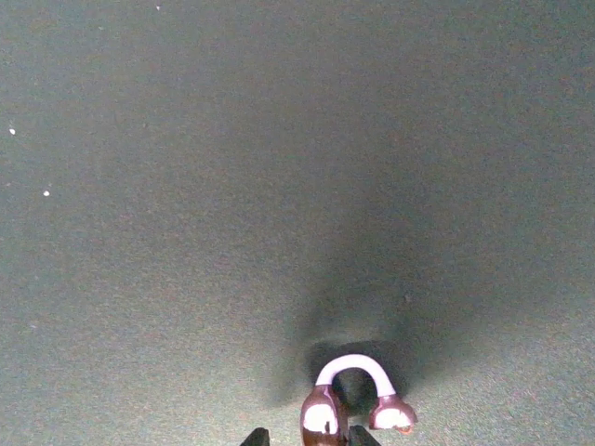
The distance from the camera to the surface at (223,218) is 0.120 metres.
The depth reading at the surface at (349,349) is 0.115 metres.
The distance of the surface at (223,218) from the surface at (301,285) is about 0.030 metres.
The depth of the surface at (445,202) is 0.108 metres.
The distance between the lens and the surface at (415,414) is 0.111 metres.
